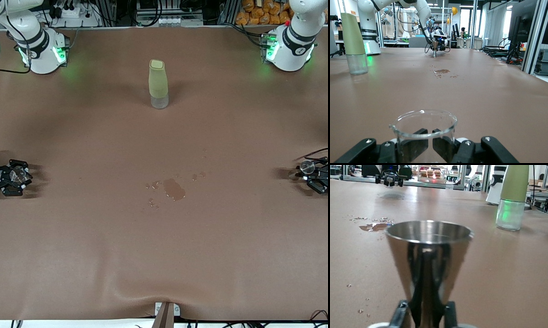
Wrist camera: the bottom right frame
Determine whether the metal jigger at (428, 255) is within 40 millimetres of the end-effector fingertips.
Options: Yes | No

No

